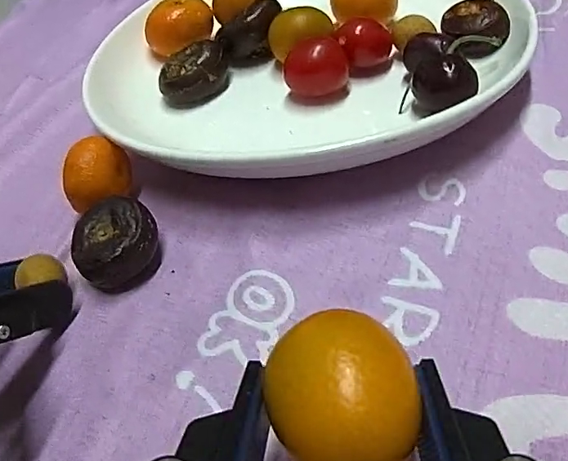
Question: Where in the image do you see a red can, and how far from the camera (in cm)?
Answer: I can't find the red can in this picture.

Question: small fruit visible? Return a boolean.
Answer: true

